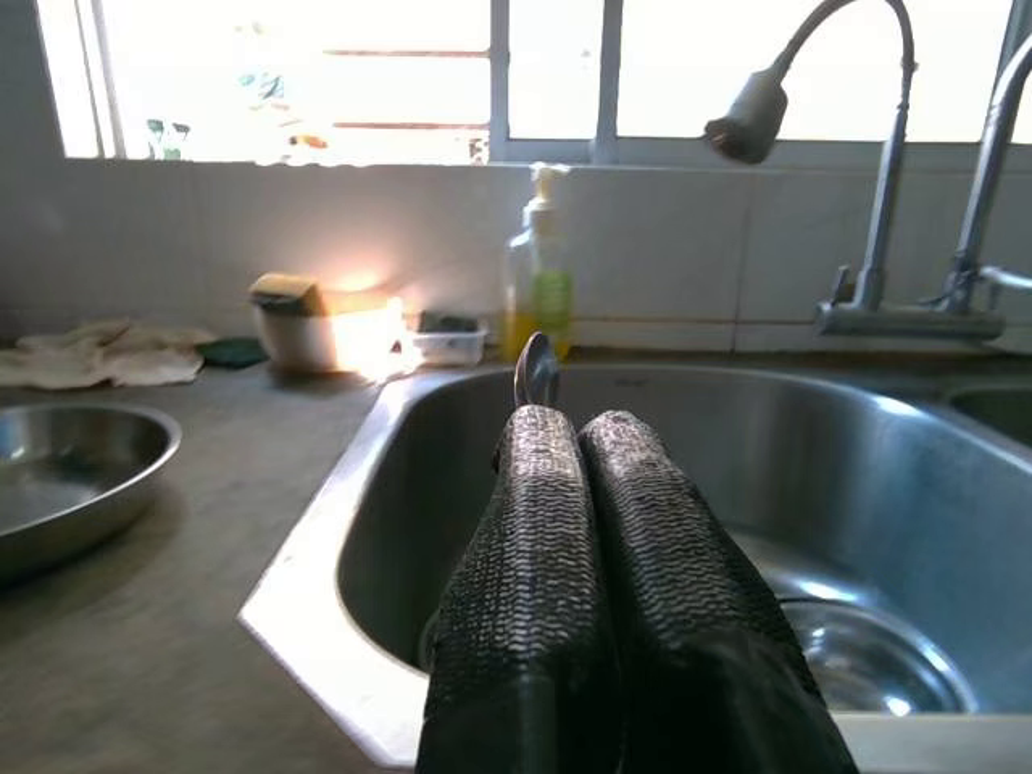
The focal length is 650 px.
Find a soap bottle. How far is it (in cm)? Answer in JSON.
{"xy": [539, 282], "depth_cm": 61.0}
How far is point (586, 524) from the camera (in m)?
0.070
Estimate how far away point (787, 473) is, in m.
0.618
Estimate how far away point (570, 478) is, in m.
0.077
